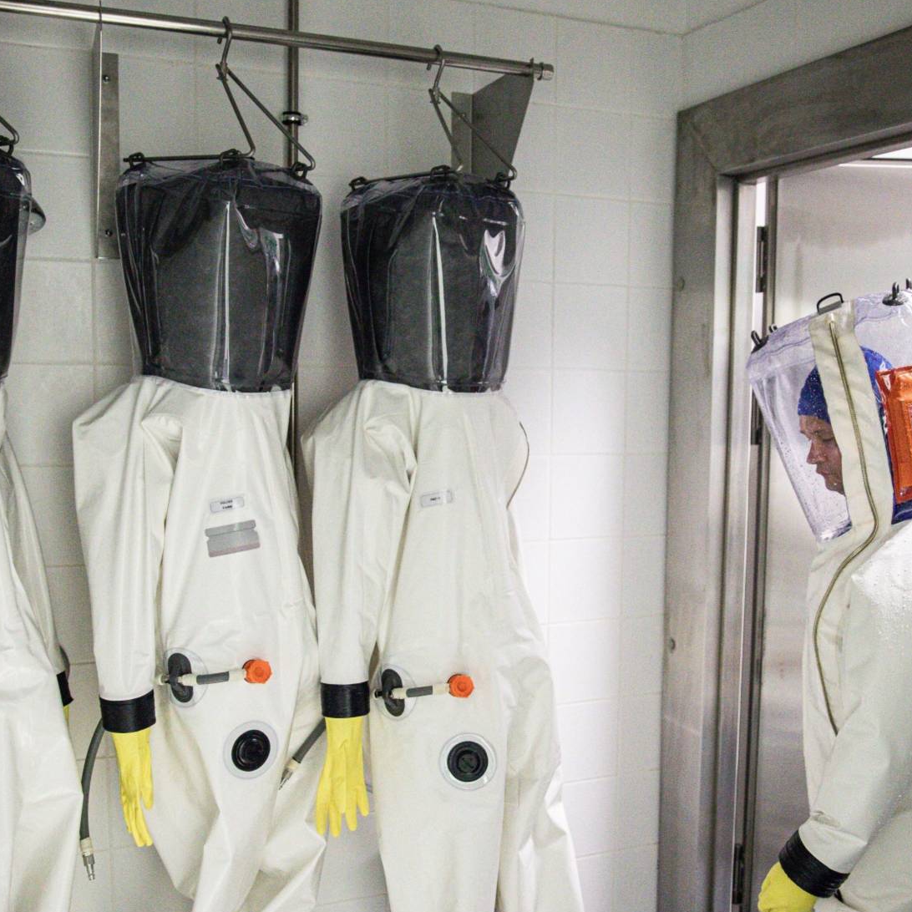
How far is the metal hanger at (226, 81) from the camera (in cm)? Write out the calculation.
Opposite edges: (127, 160), (315, 160)
Real size ≈ 33.8 cm
Size in pixels = 315 - 127 = 188 px
Focal length ≈ 1040 px
Depth = focal length · real size / size in pixels = 1040 · 33.8 / 188 = 187.0 cm
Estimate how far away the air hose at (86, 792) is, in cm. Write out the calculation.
Opposite edges: (100, 721), (89, 879)
Real size ≈ 29.5 cm
Size in pixels = √((100 - 89)² + (879 - 721)²) = 158 px
Depth = focal length · real size / size in pixels = 1040 · 29.5 / 158 = 194.2 cm
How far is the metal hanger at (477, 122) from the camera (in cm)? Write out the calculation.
Opposite edges: (435, 46), (513, 178)
Real size ≈ 30.5 cm
Size in pixels = √((513 - 435)² + (178 - 46)²) = 153 px
Depth = focal length · real size / size in pixels = 1040 · 30.5 / 153 = 207.3 cm
